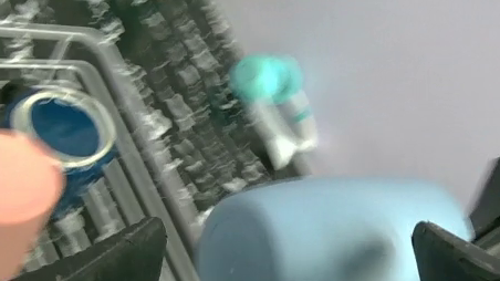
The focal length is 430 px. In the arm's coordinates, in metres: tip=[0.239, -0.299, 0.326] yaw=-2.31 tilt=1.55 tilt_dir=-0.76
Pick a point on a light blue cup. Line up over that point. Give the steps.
Light blue cup: at (308, 267)
Going straight down, the gripper lands at: (286, 232)
Offset right in the picture ≈ 0.011 m
Offset up in the picture ≈ -0.010 m
Picture right, in the arm's axes = (cos(yaw), sin(yaw)) = (cos(-2.31), sin(-2.31)) = (-0.674, -0.739)
Picture up, in the arm's axes = (-sin(yaw), cos(yaw)) = (0.739, -0.674)
Move = offset right × picture right + offset up × picture up = 0.011 × (-0.674, -0.739) + (-0.010) × (0.739, -0.674) = (-0.015, -0.001) m
New position = tip + move = (0.239, -0.299) + (-0.015, -0.001) = (0.224, -0.300) m
Distance to move = √((-0.015)² + (-0.001)²) = 0.015 m
Lined up before the move (within 0.02 m)? 0.015 < 0.02, so yes
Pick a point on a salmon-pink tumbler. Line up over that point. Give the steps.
Salmon-pink tumbler: at (2, 181)
Going straight down, the gripper lands at: (286, 232)
Offset right in the picture ≈ -0.074 m
Offset up in the picture ≈ 0.073 m
Picture right, in the arm's axes = (cos(yaw), sin(yaw)) = (cos(-2.31), sin(-2.31)) = (-0.674, -0.739)
Picture up, in the arm's axes = (-sin(yaw), cos(yaw)) = (0.739, -0.674)
Move = offset right × picture right + offset up × picture up = -0.074 × (-0.674, -0.739) + 0.073 × (0.739, -0.674) = (0.104, 0.005) m
New position = tip + move = (0.239, -0.299) + (0.104, 0.005) = (0.343, -0.294) m
Distance to move = √(0.104² + 0.005²) = 0.104 m
Lined up before the move (within 0.02 m)? 0.104 ≥ 0.02, so no
